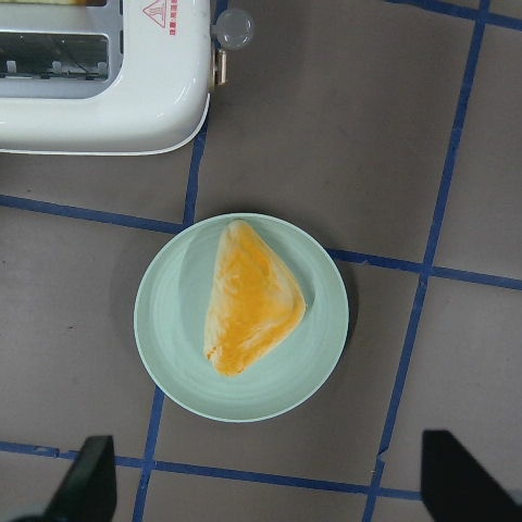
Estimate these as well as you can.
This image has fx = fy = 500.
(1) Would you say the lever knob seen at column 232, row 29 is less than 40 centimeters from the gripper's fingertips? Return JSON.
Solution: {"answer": true}
